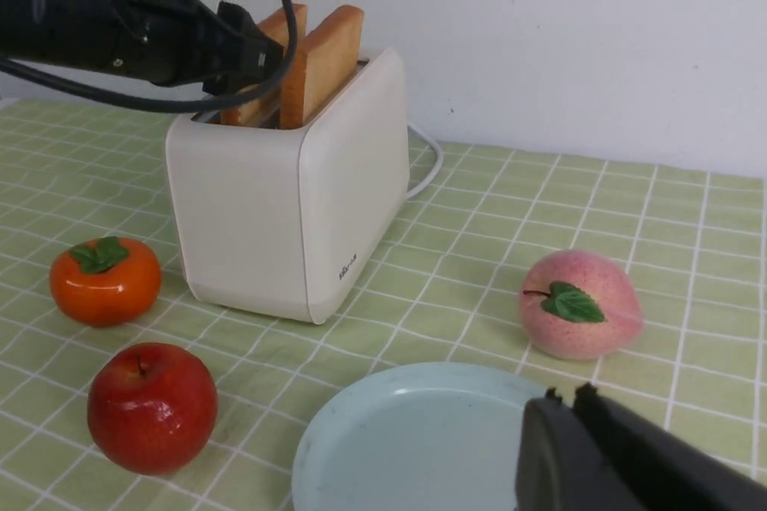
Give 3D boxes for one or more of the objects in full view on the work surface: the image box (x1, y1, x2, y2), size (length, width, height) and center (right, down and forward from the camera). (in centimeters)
red apple: [87, 342, 218, 476]; [6.6, 6.4, 7.2]; [-14.0, 10.7, 41.2] cm

